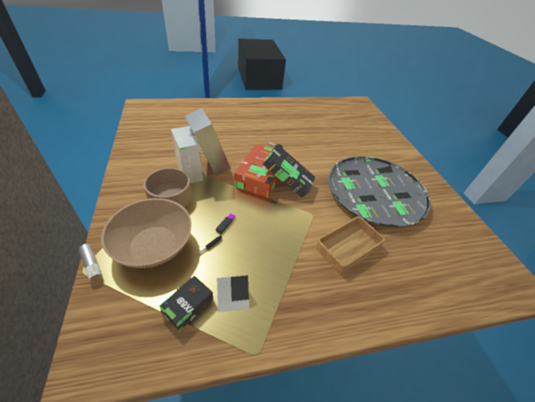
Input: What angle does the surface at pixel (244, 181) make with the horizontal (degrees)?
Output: 89 deg
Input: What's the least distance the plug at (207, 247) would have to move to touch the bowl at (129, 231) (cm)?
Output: 2.7cm
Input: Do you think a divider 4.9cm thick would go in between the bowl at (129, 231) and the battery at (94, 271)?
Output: no
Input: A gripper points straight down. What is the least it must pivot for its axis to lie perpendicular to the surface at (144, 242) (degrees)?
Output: 0 deg
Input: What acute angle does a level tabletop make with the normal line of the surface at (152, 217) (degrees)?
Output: 41 deg
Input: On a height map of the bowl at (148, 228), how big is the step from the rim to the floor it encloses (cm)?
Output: 4.2cm
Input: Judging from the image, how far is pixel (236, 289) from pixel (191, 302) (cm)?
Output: 6.7cm
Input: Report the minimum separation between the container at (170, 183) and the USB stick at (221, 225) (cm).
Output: 8.4cm
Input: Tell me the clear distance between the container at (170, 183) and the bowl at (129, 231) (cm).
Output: 0.6cm
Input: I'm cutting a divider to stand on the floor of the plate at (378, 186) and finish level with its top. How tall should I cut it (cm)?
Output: 1.4cm
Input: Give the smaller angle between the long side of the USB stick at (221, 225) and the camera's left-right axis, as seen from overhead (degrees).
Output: 61 deg
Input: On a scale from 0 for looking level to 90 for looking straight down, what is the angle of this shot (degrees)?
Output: 46 deg
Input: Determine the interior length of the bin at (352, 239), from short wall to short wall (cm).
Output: 10.7cm
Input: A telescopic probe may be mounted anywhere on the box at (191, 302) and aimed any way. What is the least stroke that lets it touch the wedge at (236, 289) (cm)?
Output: 0.6cm
